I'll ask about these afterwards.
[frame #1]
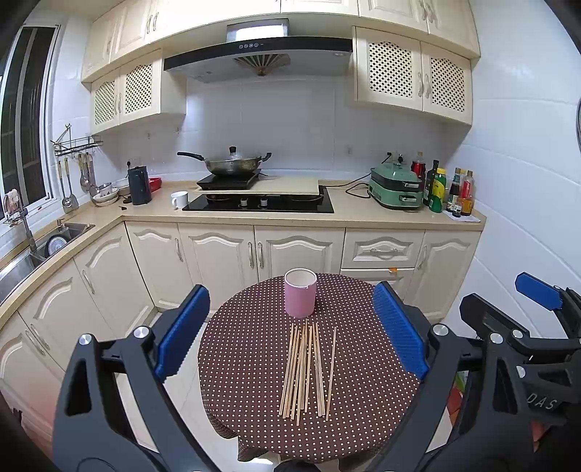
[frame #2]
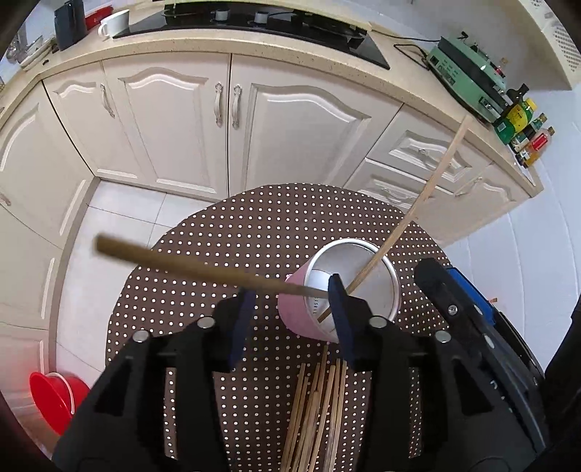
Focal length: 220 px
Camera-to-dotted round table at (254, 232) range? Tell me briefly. Roughly 26.2 centimetres.
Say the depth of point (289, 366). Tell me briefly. Somewhere near 20.8 centimetres.
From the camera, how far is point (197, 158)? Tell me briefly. 69.6 centimetres or so.
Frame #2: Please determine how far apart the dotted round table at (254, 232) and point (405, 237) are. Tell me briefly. Somewhere around 22.3 centimetres.
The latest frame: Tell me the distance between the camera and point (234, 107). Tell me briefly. The camera is 48.6 centimetres from point (234, 107).
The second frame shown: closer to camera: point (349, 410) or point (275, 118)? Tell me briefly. Should be point (349, 410).
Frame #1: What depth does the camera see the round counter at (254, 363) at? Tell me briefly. Approximately 42.0 centimetres.
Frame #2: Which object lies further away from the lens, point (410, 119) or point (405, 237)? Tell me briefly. Point (410, 119), by depth.
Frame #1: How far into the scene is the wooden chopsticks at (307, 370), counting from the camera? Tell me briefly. Roughly 40.3 centimetres from the viewpoint.
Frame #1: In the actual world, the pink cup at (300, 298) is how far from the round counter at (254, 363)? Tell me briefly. Estimated: 19.8 centimetres.
